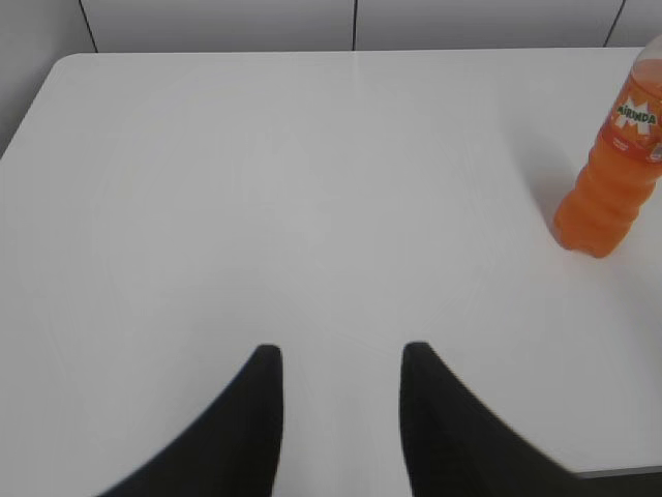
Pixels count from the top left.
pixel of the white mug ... white mug not found
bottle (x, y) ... (x=612, y=171)
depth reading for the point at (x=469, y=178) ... 540 mm
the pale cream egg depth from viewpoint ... pale cream egg not found
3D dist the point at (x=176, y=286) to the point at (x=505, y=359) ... 276 mm
